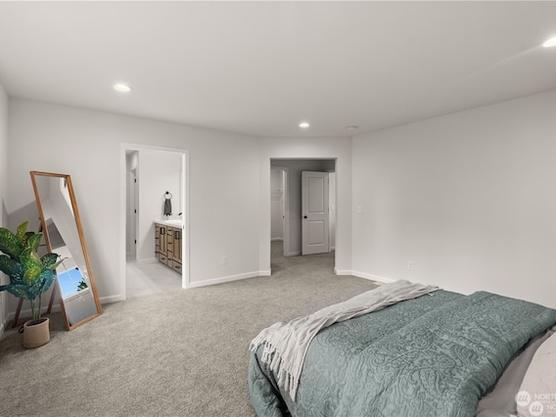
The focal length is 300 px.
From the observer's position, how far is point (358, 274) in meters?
5.20

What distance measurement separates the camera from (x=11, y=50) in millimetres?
2336

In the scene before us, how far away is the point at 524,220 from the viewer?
333cm

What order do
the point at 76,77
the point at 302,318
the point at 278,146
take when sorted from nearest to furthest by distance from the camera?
the point at 302,318, the point at 76,77, the point at 278,146

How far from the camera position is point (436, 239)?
4164mm

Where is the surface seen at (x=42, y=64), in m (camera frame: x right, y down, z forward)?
(-2.01, -1.23, 2.55)

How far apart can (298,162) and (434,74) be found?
4743 mm

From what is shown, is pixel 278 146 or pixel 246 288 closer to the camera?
pixel 246 288

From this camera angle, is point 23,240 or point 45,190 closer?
point 23,240

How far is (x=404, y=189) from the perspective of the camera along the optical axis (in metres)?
4.54

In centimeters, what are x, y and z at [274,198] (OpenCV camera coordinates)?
(-11, -34, 985)

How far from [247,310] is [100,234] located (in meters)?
2.09

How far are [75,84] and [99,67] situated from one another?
0.58m

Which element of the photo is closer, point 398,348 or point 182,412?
point 398,348

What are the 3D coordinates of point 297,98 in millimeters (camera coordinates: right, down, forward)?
(215, -1237, 3355)

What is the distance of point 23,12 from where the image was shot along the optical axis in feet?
6.17

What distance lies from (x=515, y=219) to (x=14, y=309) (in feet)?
18.6

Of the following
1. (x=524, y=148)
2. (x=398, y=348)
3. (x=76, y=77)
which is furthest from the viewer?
(x=524, y=148)

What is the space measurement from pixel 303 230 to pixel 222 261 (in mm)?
2893

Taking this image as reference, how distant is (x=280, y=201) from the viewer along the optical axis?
995 cm

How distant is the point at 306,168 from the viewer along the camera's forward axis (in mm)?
7482

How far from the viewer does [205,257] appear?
4629 millimetres

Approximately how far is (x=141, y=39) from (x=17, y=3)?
68 cm
